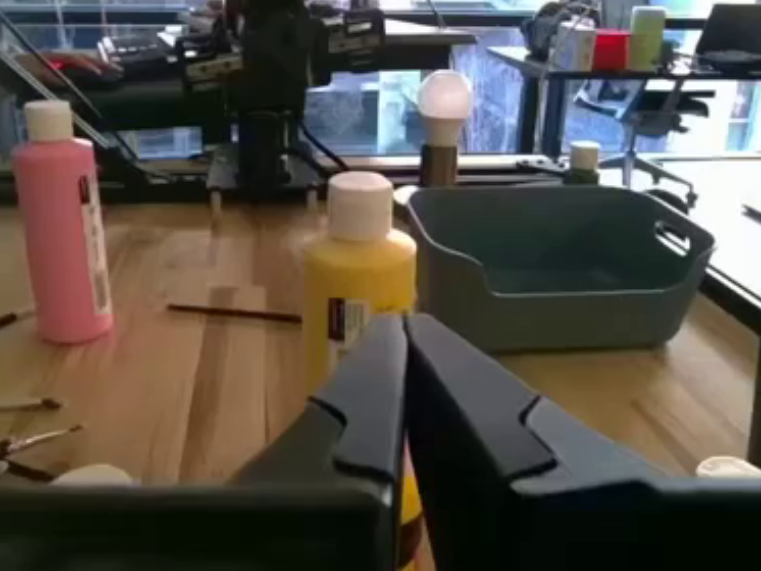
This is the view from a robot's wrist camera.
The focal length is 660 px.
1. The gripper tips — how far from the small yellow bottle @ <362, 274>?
15.7 cm
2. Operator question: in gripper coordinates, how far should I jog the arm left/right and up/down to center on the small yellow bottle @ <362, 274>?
left by 0.6 cm; down by 5.7 cm
